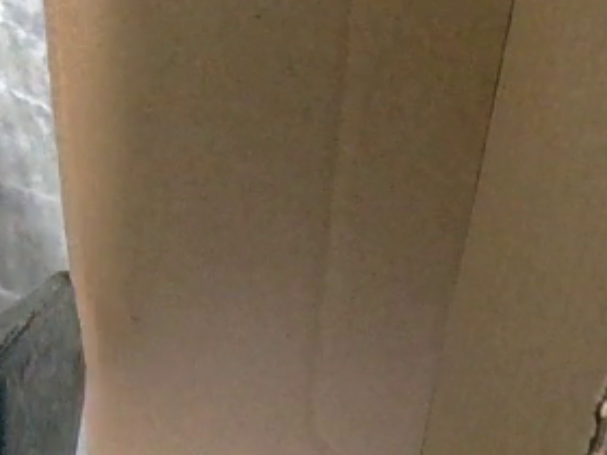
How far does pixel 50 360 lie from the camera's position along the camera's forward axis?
12.3cm

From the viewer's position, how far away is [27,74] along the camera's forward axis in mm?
332

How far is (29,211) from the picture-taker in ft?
1.10

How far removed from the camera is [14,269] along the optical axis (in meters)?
0.33

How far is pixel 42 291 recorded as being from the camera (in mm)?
136
